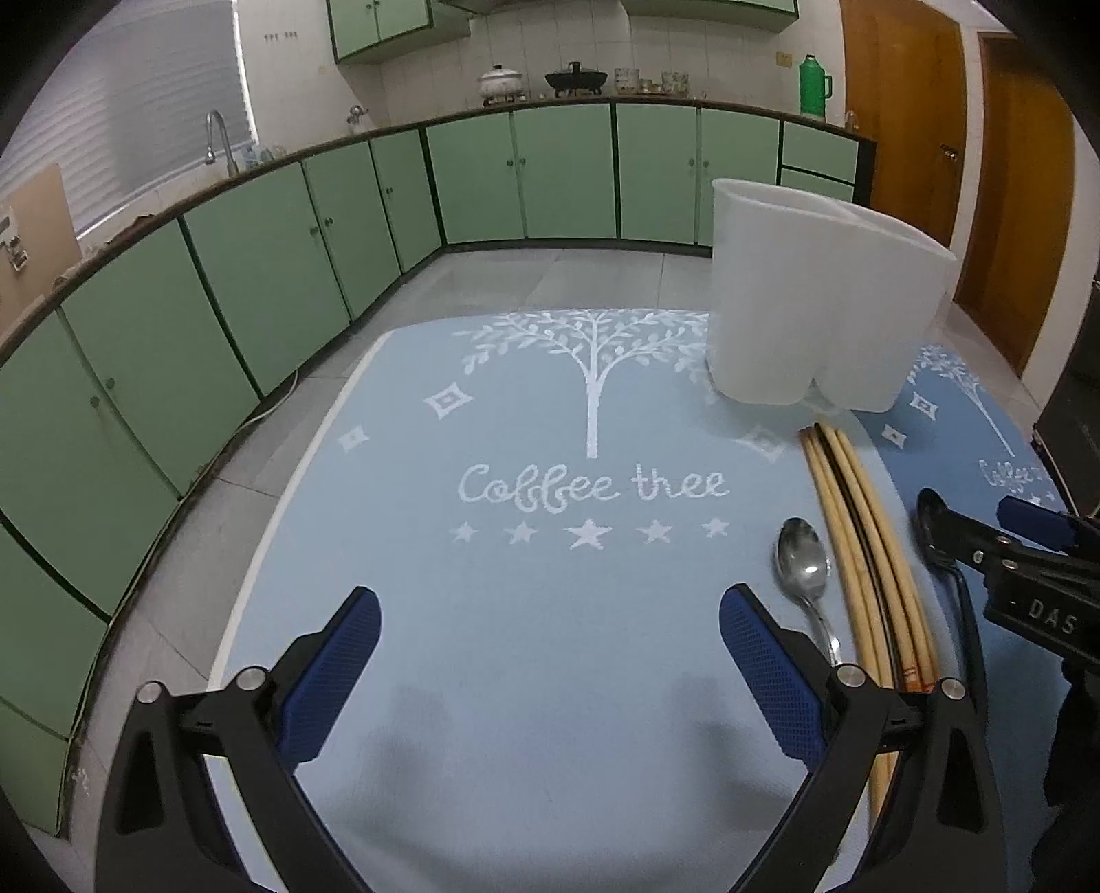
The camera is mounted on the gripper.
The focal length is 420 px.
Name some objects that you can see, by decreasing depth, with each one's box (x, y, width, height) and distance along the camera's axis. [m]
- green cabinet: [427, 113, 98, 131], 1.644 m
- green cabinet: [512, 104, 104, 134], 1.608 m
- green cabinet: [370, 130, 71, 142], 1.540 m
- green cabinet: [616, 103, 81, 141], 1.384 m
- green cabinet: [697, 109, 83, 138], 1.267 m
- green cabinet: [303, 142, 98, 175], 1.215 m
- green cabinet: [184, 164, 165, 230], 0.946 m
- silver metal spoon: [774, 517, 68, 149], 0.153 m

